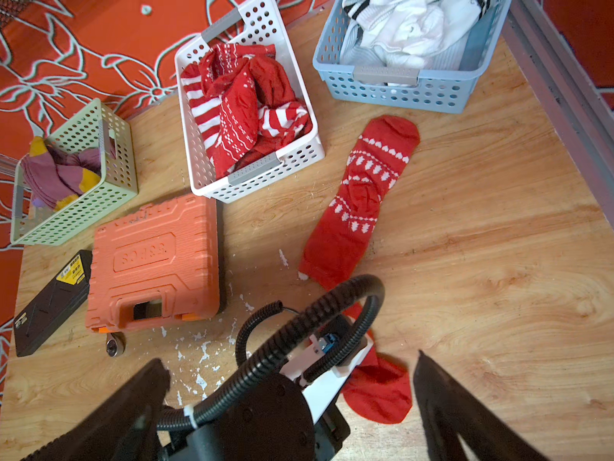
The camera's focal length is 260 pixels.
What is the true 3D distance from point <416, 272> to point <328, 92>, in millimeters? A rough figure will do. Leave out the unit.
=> 309
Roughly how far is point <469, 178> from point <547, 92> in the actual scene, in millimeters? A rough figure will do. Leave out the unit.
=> 158
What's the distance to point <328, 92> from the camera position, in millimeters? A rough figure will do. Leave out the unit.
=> 445
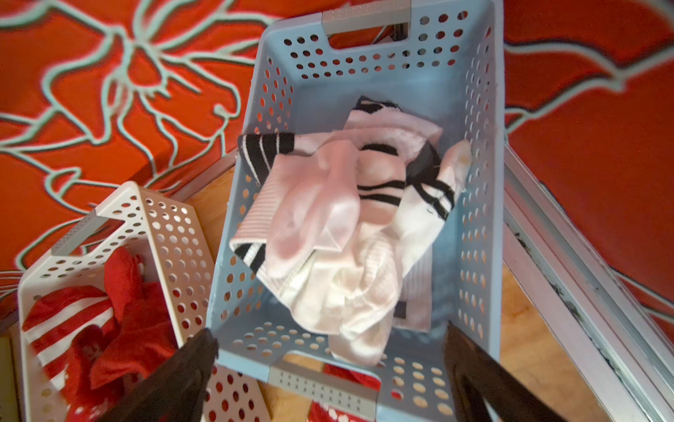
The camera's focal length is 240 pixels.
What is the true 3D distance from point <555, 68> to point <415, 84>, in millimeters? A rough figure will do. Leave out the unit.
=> 118
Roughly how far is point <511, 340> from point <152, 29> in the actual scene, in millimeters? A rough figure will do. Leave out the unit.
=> 398
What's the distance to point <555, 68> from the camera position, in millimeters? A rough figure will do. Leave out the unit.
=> 177
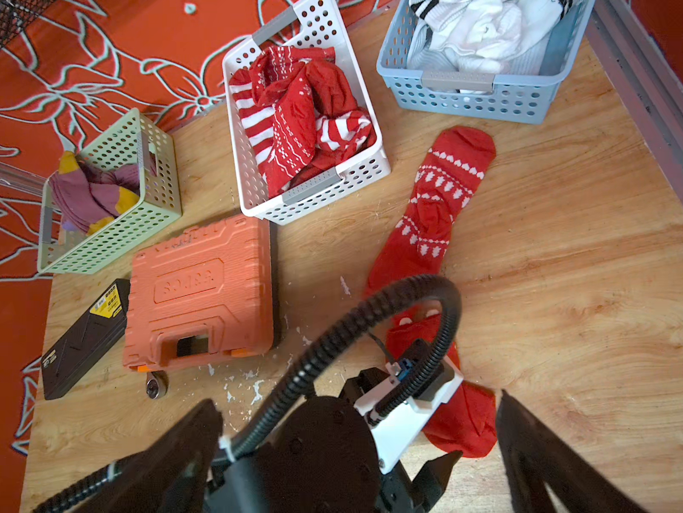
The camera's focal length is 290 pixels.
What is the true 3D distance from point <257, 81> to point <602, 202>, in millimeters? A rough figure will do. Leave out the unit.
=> 463
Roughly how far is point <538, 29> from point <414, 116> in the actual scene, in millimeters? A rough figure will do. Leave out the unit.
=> 170
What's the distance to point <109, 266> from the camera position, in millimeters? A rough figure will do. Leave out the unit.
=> 637
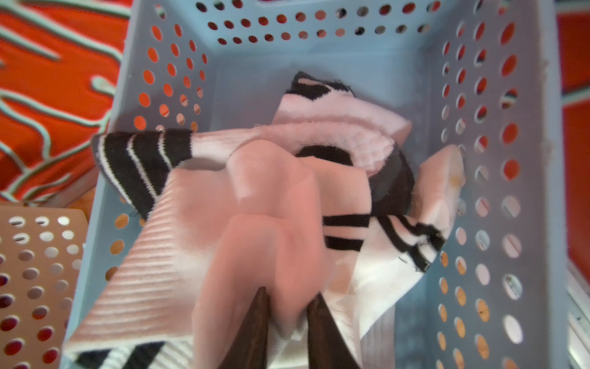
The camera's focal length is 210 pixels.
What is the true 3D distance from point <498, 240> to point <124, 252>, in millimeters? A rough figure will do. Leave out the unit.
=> 201
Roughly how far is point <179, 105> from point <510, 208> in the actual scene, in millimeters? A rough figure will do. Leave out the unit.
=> 207
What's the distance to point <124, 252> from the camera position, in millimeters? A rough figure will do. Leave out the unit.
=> 131
